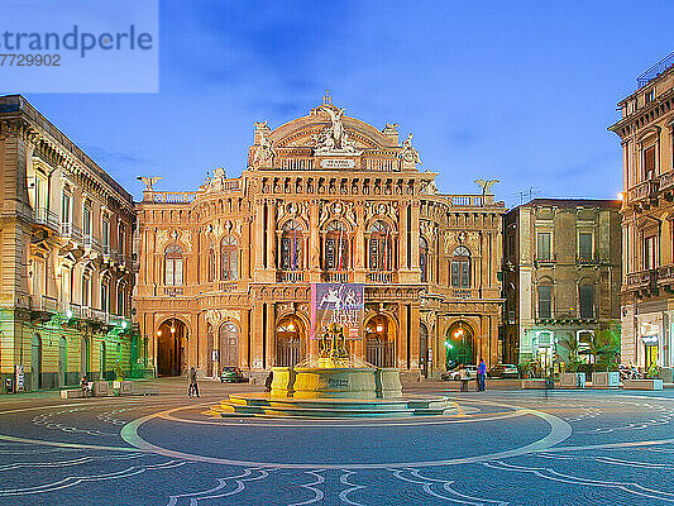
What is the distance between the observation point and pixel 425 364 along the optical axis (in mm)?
62711

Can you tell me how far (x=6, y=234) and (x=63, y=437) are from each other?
23743mm

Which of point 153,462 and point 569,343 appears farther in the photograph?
point 569,343

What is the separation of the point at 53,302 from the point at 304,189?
18.7m

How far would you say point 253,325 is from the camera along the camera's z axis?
191 feet

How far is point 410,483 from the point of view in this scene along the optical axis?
523 inches

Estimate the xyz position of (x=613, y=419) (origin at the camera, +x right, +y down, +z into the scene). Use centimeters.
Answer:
(746, 448, 2397)

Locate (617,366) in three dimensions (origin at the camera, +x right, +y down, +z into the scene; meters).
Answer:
(16.76, 6.76, 53.11)

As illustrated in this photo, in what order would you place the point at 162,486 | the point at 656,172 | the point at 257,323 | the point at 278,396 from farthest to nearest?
1. the point at 257,323
2. the point at 656,172
3. the point at 278,396
4. the point at 162,486

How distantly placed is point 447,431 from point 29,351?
2855 cm

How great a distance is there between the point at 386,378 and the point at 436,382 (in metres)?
28.0

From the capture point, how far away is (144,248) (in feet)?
213

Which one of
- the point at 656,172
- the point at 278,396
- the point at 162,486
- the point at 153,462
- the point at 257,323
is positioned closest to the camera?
the point at 162,486

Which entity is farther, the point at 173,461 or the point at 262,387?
the point at 262,387

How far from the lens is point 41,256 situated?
148 feet

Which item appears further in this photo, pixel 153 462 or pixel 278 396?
pixel 278 396

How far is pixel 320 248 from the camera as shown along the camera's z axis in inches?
2309

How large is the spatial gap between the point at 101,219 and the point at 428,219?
22547mm

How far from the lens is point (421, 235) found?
6387cm

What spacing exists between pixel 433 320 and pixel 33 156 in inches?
1217

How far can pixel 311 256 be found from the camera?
191 ft

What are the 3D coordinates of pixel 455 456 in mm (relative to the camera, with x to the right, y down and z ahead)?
(2184, 3728, 16381)

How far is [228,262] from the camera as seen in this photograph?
62.6 meters
